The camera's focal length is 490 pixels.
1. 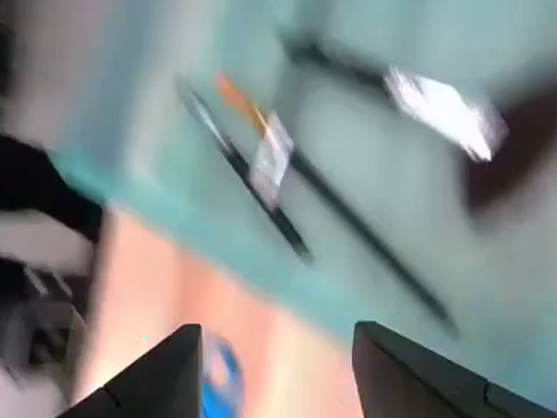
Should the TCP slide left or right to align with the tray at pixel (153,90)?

left

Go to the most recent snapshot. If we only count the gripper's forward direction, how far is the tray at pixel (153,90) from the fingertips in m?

0.219 m

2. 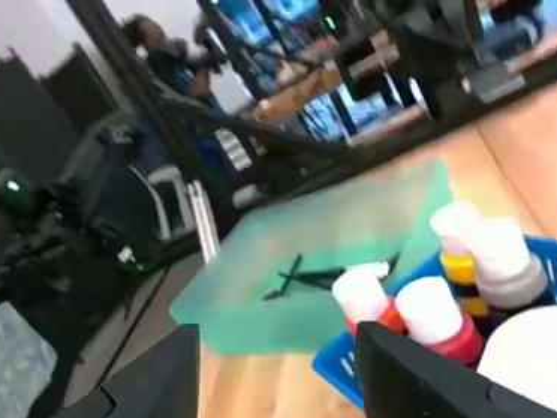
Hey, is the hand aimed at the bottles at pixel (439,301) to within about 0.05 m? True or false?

false

